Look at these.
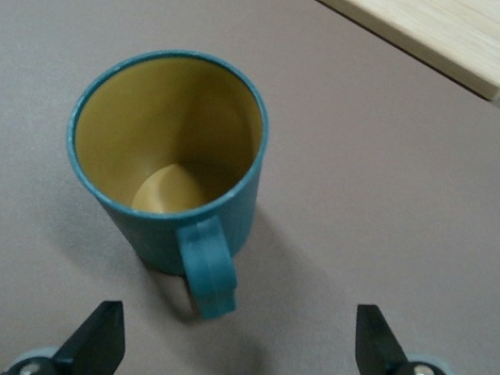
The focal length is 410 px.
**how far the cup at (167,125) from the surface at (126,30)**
5.5 in

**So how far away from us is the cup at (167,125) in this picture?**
9.0 in

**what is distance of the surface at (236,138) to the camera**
8.8 in

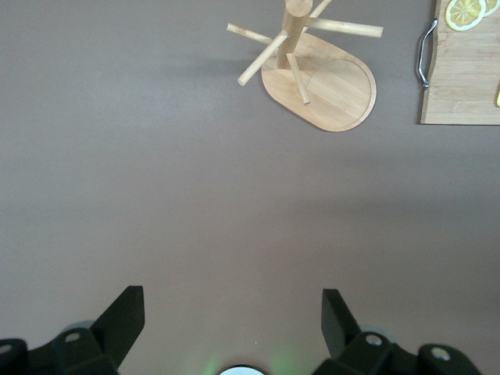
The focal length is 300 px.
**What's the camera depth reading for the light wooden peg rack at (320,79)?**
21.6 in

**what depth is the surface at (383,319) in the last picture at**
26.0 in

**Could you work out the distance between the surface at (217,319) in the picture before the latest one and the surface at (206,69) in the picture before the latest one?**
5.2 in

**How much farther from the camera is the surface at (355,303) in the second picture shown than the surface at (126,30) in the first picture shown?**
13.1 in

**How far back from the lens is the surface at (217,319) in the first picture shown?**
9.0 in

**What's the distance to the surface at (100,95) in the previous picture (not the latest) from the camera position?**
7.1 in

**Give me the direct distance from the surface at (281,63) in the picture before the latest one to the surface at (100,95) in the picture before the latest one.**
6.6 in

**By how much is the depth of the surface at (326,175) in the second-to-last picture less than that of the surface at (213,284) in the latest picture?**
15.2 in

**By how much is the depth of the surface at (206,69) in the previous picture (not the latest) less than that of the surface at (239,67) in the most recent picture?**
14.4 in

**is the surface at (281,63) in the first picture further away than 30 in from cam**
no

